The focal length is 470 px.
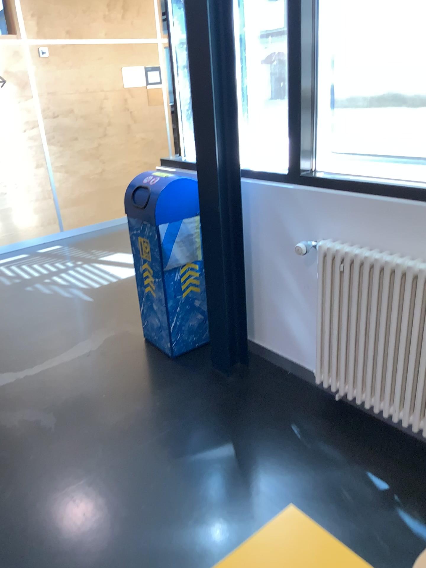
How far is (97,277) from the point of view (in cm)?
435

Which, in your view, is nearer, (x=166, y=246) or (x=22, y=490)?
(x=22, y=490)

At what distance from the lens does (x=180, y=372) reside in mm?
2770

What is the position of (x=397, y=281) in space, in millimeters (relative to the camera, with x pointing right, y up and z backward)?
(738, -16, -1885)

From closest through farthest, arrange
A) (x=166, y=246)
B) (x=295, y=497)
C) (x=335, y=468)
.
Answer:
1. (x=295, y=497)
2. (x=335, y=468)
3. (x=166, y=246)

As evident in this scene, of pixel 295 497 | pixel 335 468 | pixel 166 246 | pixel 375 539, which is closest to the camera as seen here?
pixel 375 539

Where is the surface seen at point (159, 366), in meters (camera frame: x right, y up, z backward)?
(-0.31, -0.53, -2.85)

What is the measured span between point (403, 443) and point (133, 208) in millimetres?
1805

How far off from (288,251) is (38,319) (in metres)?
2.08

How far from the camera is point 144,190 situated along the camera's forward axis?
2609mm

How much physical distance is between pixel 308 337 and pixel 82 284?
241 centimetres

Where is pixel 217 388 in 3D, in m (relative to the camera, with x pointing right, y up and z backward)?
(0.03, -0.61, -2.60)

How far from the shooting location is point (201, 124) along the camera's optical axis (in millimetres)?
2260

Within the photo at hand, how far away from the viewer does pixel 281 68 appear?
83.0 inches

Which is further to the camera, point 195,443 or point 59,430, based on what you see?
point 59,430

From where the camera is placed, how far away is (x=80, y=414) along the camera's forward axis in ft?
8.02

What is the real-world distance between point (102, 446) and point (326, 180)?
1623 millimetres

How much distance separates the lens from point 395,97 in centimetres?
200

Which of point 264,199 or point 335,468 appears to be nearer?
point 335,468

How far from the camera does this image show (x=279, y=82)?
213cm

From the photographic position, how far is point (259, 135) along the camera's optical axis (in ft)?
7.59

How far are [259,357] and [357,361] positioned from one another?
783 millimetres

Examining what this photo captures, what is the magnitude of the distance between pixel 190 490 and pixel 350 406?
90 cm
